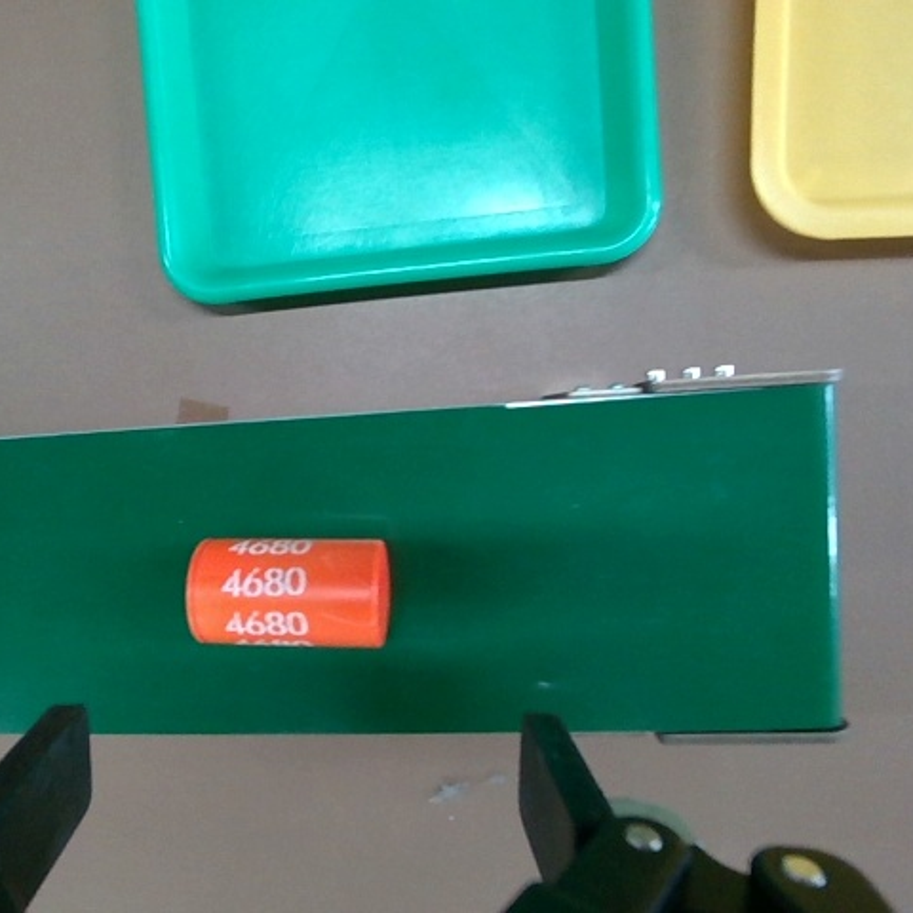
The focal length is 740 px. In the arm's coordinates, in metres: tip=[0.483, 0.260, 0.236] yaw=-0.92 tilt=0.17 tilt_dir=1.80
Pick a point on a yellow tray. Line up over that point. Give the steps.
Yellow tray: pixel (856, 77)
Where the gripper would land: (383, 587)
Error right in the picture ≈ 0.223 m
Error up in the picture ≈ 0.231 m
Picture right, in the arm's axes = (cos(yaw), sin(yaw)) = (cos(-0.92), sin(-0.92)) = (0.606, -0.796)
Picture up, in the arm's axes = (-sin(yaw), cos(yaw)) = (0.796, 0.606)
Move = error right · picture right + error up · picture up = 0.223 · (0.606, -0.796) + 0.231 · (0.796, 0.606) = (0.319, -0.038) m
New position = tip + move = (0.483, 0.260) + (0.319, -0.038) = (0.802, 0.222) m
Length of the move = √(0.319² + (-0.038)²) = 0.321 m
Lined up to begin with (within 0.02 m)? 0.321 ≥ 0.02, so no
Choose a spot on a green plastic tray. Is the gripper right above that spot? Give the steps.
Green plastic tray: pixel (349, 143)
Where the gripper would land: (383, 587)
Error right in the picture ≈ -0.026 m
Error up in the picture ≈ 0.217 m
Picture right, in the arm's axes = (cos(yaw), sin(yaw)) = (cos(-0.92), sin(-0.92)) = (0.606, -0.796)
Picture up, in the arm's axes = (-sin(yaw), cos(yaw)) = (0.796, 0.606)
Move = error right · picture right + error up · picture up = -0.026 · (0.606, -0.796) + 0.217 · (0.796, 0.606) = (0.157, 0.152) m
New position = tip + move = (0.483, 0.260) + (0.157, 0.152) = (0.640, 0.412) m
Length of the move = √(0.157² + 0.152²) = 0.219 m
Lined up (within 0.02 m)? 0.219 ≥ 0.02, so no
